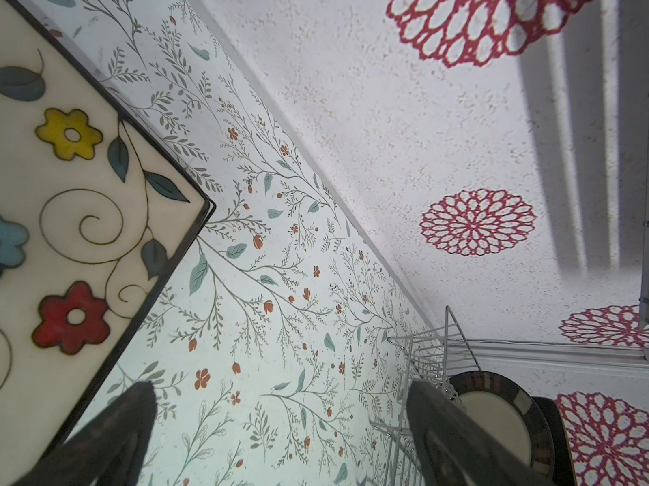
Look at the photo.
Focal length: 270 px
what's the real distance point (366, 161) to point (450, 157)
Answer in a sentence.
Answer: distance from point (366, 161) to point (450, 157) is roughly 12.4cm
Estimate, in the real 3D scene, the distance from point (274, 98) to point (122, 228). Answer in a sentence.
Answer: A straight line from point (274, 98) to point (122, 228) would be 31.5cm long.
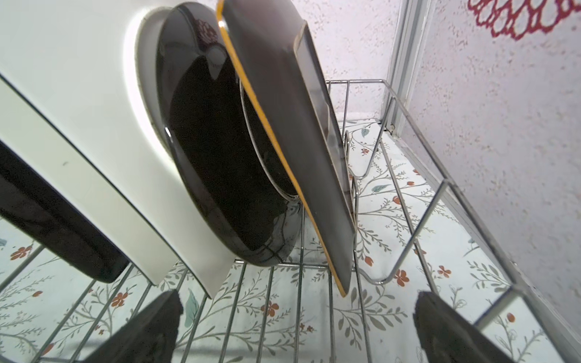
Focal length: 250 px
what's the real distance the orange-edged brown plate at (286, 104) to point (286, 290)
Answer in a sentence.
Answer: distance from the orange-edged brown plate at (286, 104) to point (286, 290) is roughly 17.7cm
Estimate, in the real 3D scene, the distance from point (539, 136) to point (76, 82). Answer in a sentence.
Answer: A straight line from point (539, 136) to point (76, 82) would be 40.1cm long.
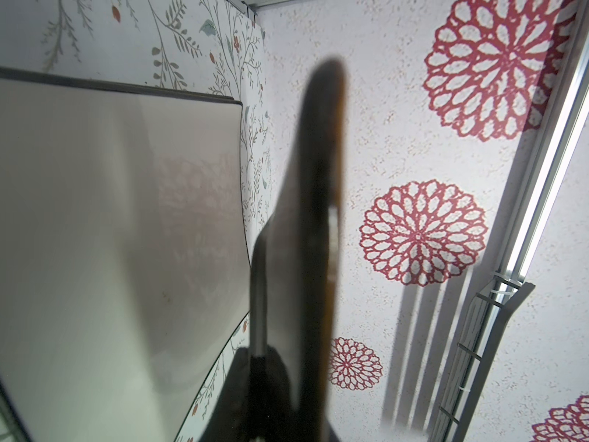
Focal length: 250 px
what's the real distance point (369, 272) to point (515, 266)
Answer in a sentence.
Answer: distance from point (369, 272) to point (515, 266) is roughly 22.9cm
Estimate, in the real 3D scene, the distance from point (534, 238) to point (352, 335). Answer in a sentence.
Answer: A straight line from point (534, 238) to point (352, 335) would be 38.8cm long.
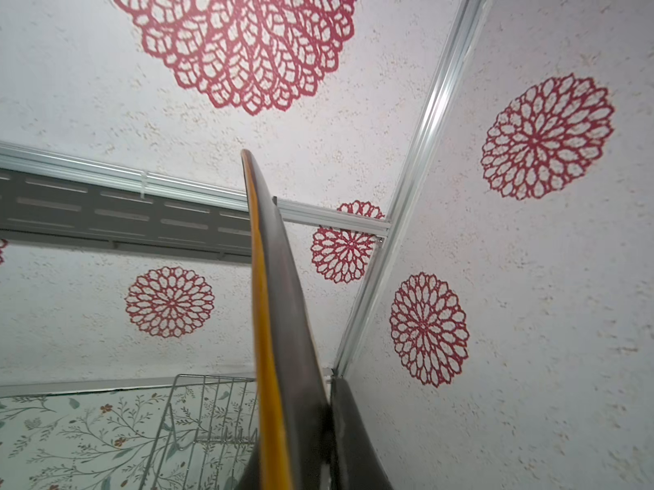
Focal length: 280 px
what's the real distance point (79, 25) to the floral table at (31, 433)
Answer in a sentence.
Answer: distance from point (79, 25) to the floral table at (31, 433) is roughly 60.8cm
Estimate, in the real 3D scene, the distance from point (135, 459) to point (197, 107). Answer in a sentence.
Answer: A straight line from point (135, 459) to point (197, 107) would be 57.0cm long.
